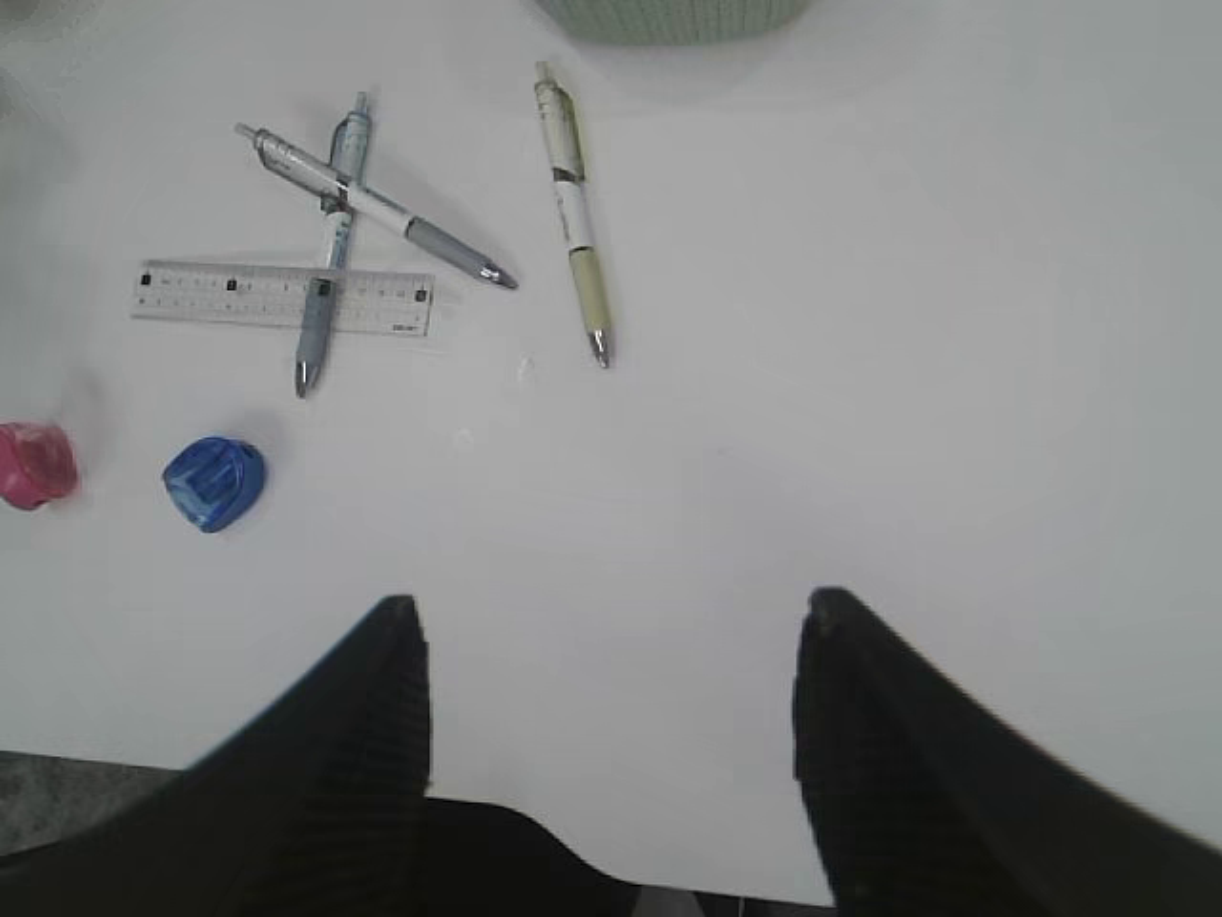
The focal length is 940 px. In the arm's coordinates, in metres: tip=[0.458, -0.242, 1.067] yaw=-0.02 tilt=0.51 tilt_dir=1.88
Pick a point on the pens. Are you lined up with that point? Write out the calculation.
Pens: pixel (573, 211)
Where the gripper would land: (712, 514)
Offset right in the picture ~ -0.062 m
Offset up in the picture ~ 0.137 m
Picture right, in the arm's axes = (cos(yaw), sin(yaw)) = (cos(-0.02), sin(-0.02)) = (1.000, -0.020)
Picture up, in the arm's axes = (-sin(yaw), cos(yaw)) = (0.020, 1.000)
Move = offset right * picture right + offset up * picture up = -0.062 * (1.000, -0.020) + 0.137 * (0.020, 1.000) = (-0.059, 0.138) m
New position = tip + move = (0.458, -0.242) + (-0.059, 0.138) = (0.399, -0.104) m
Length of the move = sqrt((-0.059)**2 + 0.138**2) = 0.150 m
Lined up (within 0.02 m)? 0.150 >= 0.02, so no
